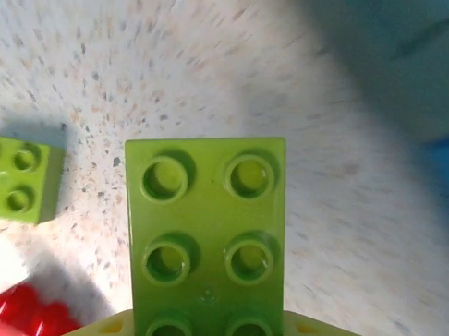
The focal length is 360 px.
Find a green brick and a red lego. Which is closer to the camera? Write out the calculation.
Green brick: pixel (206, 198), depth ≈ 7.1 cm
Red lego: pixel (13, 323), depth ≈ 13.1 cm
Comparison: 7.1 < 13.1
Closer: green brick
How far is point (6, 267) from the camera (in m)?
0.158
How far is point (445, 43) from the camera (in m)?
0.112
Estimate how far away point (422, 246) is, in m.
0.172
